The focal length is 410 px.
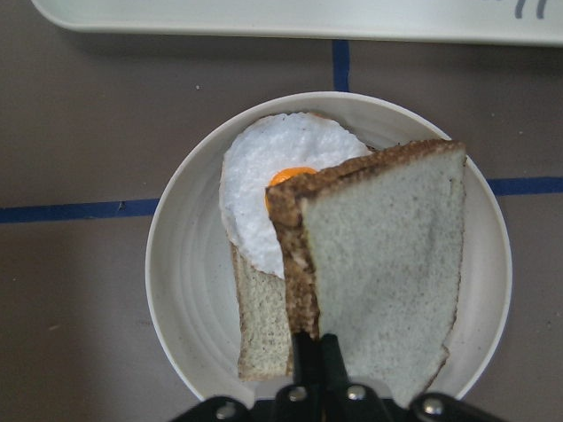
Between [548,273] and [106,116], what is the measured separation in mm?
280

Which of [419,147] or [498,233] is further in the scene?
[498,233]

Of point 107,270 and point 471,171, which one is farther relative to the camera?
point 107,270

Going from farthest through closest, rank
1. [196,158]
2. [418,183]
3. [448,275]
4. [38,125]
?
[38,125], [196,158], [448,275], [418,183]

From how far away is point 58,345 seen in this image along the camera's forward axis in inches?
10.35

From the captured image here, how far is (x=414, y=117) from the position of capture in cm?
21.2

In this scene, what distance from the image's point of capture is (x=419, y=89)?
0.784 ft

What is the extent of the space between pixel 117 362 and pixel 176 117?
15.8cm

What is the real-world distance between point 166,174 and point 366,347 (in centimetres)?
15.5

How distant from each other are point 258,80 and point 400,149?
0.347 feet

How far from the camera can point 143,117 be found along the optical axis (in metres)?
0.250

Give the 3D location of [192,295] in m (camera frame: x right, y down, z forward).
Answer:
(-0.052, 0.050, 0.243)

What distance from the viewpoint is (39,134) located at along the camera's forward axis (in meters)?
0.255

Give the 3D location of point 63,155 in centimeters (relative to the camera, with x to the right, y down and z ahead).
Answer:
(-13.5, -3.4, 25.5)

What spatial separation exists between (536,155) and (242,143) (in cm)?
16.9

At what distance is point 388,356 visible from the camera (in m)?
0.180

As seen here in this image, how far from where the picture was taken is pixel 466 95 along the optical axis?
0.780 ft

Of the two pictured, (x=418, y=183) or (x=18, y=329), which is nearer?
(x=418, y=183)

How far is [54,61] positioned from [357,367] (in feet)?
0.803

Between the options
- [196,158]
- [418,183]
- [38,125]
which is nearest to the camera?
[418,183]

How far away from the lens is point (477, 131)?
238mm

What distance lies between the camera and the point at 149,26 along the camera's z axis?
9.44 inches

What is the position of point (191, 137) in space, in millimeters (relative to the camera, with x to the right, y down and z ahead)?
(-54, -44, 249)
